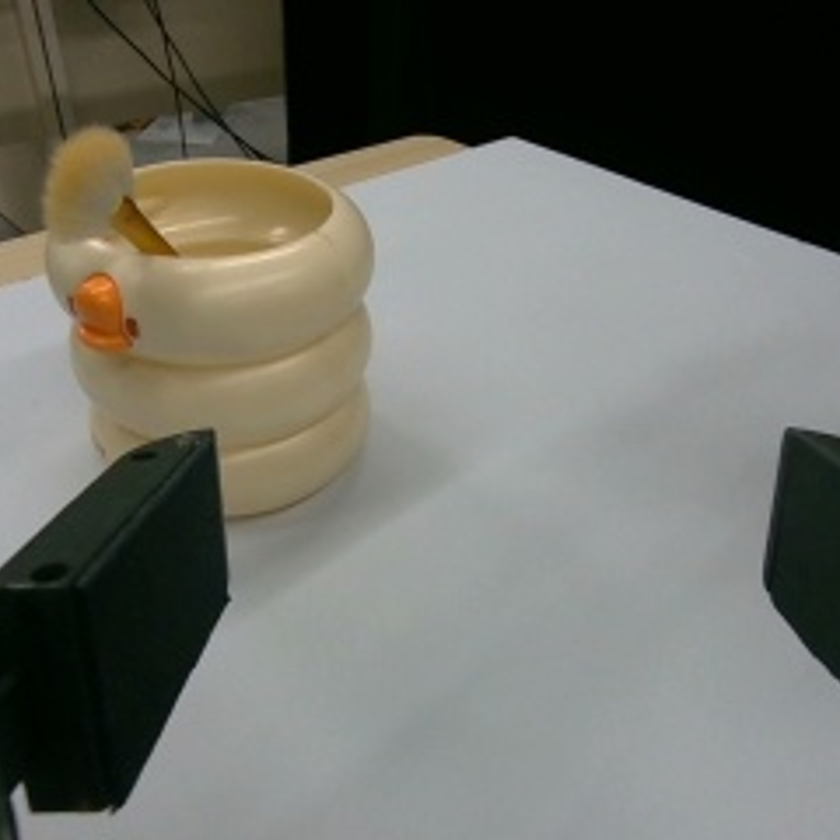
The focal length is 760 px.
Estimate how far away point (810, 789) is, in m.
0.205
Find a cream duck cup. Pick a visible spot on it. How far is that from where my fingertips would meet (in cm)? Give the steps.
Where the fingertips would meet: at (506, 464), depth ≈ 11.2 cm
Cream duck cup: at (225, 334), depth ≈ 21.4 cm
Ahead = object depth - fingertip depth = 21.4 - 11.2 = 10.2 cm
Right of the fingertips ≈ -7.0 cm
Down from the fingertips ≈ -3.1 cm
Straight-line distance = √(ahead² + right² + down²) = √(10.2² + (-7.0)² + (-3.1)²) = 12.8 cm
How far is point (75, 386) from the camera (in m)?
0.323
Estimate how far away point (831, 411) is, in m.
0.343
